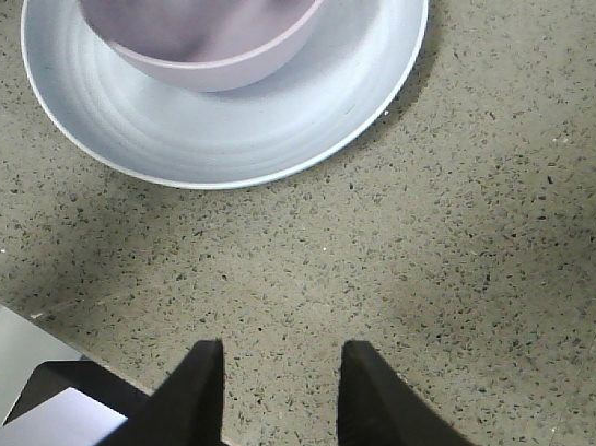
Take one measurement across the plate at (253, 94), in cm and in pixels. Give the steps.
Physical span ≈ 18.3 cm
Edge pixels: (35, 94), (395, 94)
Apparent span = 395 - 35 = 360 px
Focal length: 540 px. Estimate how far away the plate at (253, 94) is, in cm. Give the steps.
Distance = focal length · physical span / apparent span = 540 · 18.3 / 360 = 27.4 cm
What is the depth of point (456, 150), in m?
0.288
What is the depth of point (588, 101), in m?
0.291
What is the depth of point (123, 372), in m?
0.264
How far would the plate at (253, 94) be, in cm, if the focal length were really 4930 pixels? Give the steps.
Distance = focal length · physical span / apparent span = 4930 · 18.3 / 360 = 250.6 cm
